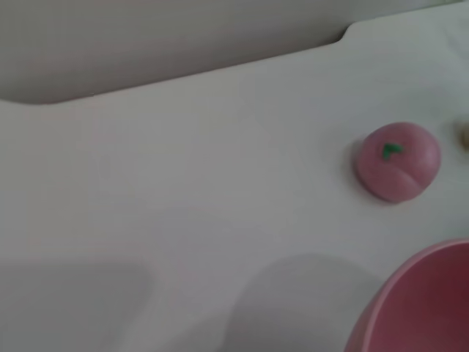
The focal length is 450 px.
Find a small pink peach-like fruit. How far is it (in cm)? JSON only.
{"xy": [399, 161], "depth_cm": 34.7}
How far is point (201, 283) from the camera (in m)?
0.29
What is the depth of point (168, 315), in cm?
27.0
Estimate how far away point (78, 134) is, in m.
0.33
